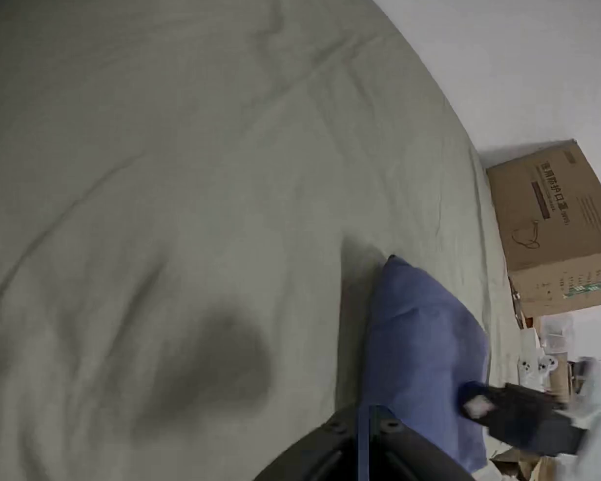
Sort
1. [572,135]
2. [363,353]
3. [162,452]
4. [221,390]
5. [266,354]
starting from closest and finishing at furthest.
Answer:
[162,452] → [221,390] → [266,354] → [363,353] → [572,135]

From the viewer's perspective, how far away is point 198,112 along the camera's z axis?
158 millimetres

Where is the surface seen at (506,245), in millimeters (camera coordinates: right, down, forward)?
(776, -13, 865)

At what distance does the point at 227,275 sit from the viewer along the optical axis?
140 mm

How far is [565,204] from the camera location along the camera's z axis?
2.394ft

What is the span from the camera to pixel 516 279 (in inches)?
31.93

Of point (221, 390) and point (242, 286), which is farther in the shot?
point (242, 286)

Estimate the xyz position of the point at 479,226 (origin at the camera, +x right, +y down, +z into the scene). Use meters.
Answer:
(0.424, -0.050, 0.577)

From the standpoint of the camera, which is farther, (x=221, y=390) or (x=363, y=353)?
(x=363, y=353)

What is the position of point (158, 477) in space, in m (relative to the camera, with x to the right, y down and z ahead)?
(-0.068, 0.092, 0.079)

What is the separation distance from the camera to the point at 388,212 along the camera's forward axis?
0.269 metres

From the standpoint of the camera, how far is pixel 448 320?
20.5cm

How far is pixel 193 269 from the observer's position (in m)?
0.129

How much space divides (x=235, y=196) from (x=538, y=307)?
138.2 centimetres

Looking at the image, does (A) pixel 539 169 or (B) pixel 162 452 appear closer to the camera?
(B) pixel 162 452

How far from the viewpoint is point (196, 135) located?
153 millimetres

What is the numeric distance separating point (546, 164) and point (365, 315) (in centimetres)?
128.5

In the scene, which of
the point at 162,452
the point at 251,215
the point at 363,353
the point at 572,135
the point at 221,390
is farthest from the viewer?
the point at 572,135

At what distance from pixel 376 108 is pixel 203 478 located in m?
0.401

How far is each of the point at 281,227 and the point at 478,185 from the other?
0.826 meters

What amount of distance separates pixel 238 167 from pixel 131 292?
9.4cm

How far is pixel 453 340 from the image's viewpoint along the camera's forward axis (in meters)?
0.207

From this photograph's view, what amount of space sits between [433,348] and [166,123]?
0.236m
